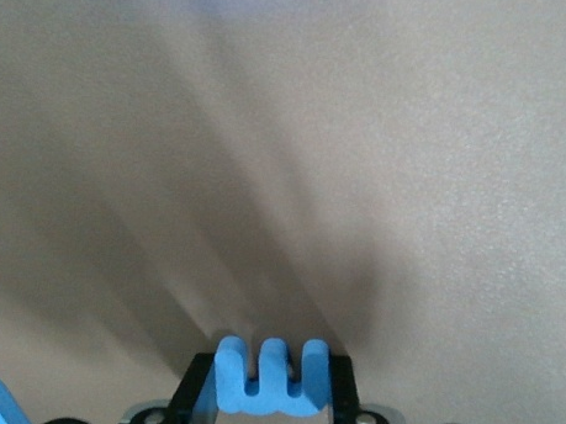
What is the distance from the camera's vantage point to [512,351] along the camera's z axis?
0.15 m

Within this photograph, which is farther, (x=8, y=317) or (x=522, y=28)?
(x=8, y=317)

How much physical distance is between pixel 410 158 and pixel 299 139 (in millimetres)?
31

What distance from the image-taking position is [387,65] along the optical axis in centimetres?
12.6

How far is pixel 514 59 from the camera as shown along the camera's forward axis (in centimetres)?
12.2

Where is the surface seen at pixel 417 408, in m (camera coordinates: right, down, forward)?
(0.044, 0.065, 0.155)

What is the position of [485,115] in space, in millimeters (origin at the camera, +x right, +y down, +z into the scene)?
(55, -26, 126)

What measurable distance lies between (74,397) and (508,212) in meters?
0.15

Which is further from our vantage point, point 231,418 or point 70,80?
point 231,418

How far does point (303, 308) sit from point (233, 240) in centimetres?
3.0

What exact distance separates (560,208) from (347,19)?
0.08 meters

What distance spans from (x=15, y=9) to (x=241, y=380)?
0.12 metres

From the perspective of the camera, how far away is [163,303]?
6.03 inches

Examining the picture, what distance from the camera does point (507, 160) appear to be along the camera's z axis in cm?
12.9

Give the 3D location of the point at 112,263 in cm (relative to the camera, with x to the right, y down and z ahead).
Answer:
(-5.3, 1.6, 15.1)

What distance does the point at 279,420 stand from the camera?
6.37 inches

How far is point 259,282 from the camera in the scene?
14.7cm

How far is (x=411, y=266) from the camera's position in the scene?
0.462ft

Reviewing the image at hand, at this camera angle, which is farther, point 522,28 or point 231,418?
point 231,418

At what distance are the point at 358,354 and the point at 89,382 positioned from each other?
0.09 meters

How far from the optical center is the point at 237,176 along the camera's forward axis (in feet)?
0.45
